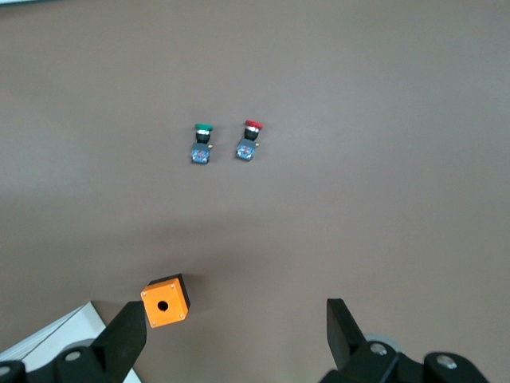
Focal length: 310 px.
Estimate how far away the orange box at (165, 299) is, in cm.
63.4
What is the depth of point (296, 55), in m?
0.644
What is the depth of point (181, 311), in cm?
63.1
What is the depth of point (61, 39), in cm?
63.5
